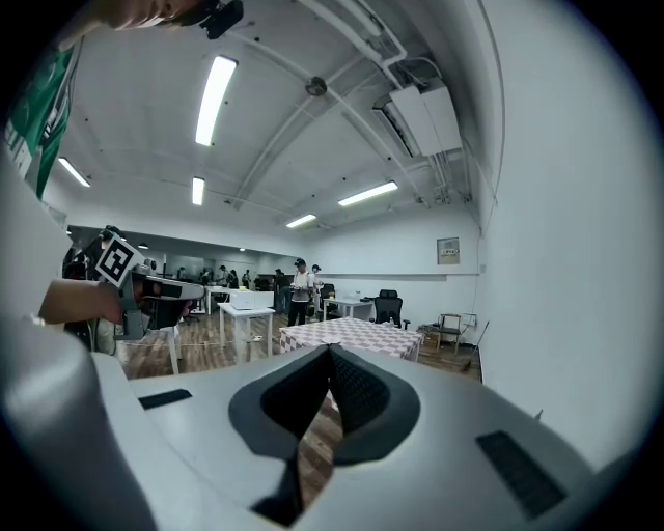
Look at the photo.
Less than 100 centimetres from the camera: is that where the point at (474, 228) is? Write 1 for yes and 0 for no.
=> 0
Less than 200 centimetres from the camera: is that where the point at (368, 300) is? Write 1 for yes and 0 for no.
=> 0
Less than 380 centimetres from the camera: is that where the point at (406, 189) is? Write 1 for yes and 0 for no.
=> 1
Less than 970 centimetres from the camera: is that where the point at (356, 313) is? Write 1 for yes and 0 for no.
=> 1
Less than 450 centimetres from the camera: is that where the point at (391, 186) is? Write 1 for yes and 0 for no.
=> 1
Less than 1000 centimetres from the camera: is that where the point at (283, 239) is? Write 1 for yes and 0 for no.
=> 1
